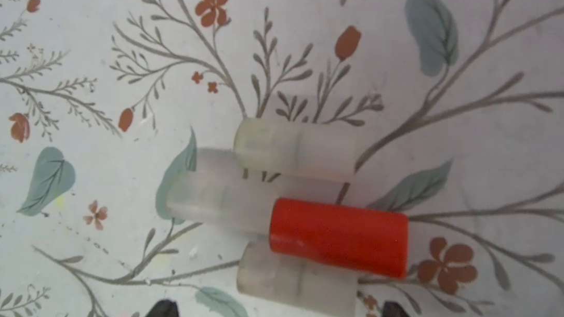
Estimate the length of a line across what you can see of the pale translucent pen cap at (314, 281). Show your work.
Physical span ≈ 3.9 cm
Edges: (239, 263), (356, 292)
Span in the image = √((356 − 239)² + (292 − 263)²) = 121 px
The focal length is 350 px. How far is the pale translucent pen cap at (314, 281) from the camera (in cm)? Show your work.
Distance from the camera = focal length × physical span / span in the image = 350 × 3.9 / 121 = 11.3 cm
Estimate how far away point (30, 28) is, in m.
0.142
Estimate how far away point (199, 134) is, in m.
0.123
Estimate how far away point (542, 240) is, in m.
0.096
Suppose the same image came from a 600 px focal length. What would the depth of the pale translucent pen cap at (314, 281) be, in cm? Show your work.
Distance from the camera = focal length × physical span / span in the image = 600 × 3.9 / 121 = 19.3 cm
